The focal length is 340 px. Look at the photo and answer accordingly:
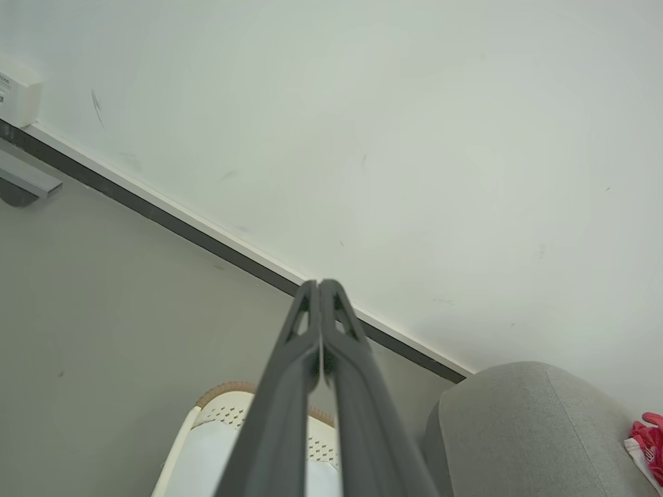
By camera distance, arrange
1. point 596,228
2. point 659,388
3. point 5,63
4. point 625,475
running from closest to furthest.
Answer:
point 625,475 → point 5,63 → point 596,228 → point 659,388

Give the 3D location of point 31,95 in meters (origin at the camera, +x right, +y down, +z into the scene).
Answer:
(-0.546, -0.281, 0.572)

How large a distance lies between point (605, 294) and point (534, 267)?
0.197 meters

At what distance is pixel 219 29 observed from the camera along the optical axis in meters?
0.537

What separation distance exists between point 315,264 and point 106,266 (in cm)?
42.5

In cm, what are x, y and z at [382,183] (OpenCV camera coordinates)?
(9.8, -12.7, 67.1)

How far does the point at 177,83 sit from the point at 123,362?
1.577 feet

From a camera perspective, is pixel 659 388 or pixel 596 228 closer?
pixel 596 228

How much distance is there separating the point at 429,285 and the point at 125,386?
0.645 metres

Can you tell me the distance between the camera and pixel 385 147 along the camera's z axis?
2.075 feet

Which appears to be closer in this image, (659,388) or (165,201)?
(165,201)

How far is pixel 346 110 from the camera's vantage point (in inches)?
23.56

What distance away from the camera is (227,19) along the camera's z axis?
1.737 feet

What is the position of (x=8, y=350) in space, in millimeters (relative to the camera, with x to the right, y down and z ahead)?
(-445, 140, 418)

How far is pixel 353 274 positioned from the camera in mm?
801

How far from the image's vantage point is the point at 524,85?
0.566m

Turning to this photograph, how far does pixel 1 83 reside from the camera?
1.777 feet

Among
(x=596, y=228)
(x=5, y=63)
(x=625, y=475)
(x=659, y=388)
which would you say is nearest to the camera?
(x=625, y=475)

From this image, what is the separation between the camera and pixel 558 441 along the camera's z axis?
498 millimetres

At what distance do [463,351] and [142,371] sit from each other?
0.791m

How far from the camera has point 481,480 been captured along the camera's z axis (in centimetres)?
53.5

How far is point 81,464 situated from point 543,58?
2.889ft
